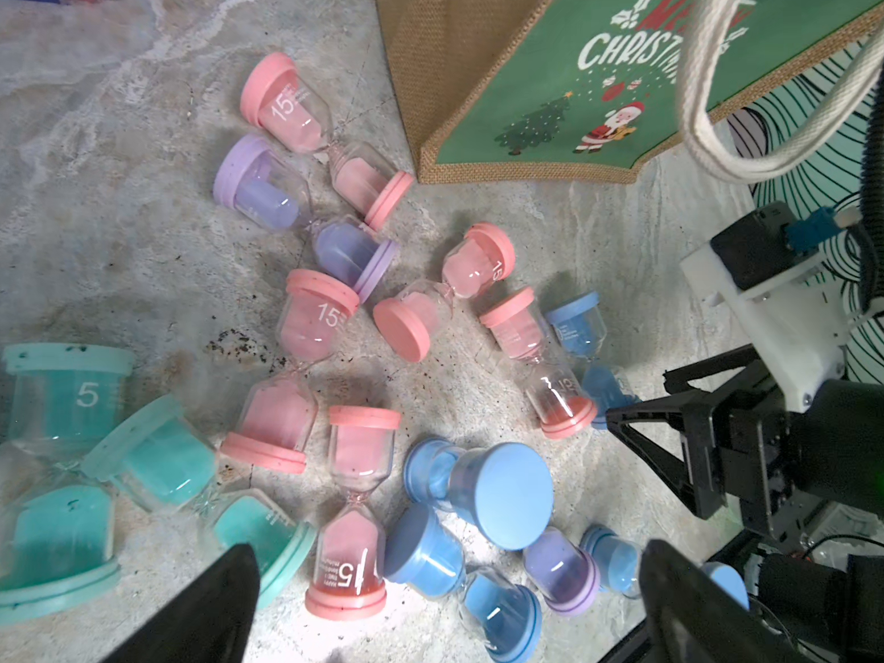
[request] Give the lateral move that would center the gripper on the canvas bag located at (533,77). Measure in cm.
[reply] Right 5.1 centimeters
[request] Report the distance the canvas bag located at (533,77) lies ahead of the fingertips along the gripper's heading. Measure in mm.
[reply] 207 millimeters
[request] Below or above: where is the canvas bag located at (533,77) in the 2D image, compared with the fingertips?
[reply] Above
